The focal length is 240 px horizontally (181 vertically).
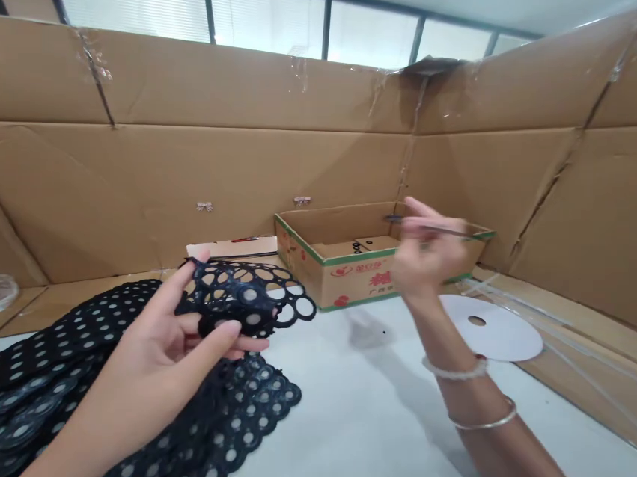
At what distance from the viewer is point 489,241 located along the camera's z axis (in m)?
0.567

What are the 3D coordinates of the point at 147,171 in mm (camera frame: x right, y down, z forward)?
(-355, -186, 453)

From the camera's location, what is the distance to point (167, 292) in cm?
15.7

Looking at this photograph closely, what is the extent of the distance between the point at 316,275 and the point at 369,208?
15.61 inches

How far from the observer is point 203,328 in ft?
0.545

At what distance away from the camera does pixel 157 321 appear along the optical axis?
0.146 m

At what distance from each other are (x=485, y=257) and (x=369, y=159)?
41.7 cm

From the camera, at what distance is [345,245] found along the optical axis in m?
0.750

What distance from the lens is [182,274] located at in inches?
6.58

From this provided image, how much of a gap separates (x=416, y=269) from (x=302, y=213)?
1.488ft

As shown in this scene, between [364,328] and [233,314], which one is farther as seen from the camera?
[364,328]

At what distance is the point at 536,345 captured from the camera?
455mm

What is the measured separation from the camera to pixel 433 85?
565 millimetres

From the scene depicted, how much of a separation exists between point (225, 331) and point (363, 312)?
1.290 feet

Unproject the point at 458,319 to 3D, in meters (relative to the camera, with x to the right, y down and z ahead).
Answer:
(0.264, 0.202, 0.505)

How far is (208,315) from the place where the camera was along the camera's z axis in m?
0.167

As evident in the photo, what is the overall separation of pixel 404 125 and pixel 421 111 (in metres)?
0.054

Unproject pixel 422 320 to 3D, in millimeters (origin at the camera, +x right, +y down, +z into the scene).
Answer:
(107, 112, 274)

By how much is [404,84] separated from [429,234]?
584 millimetres
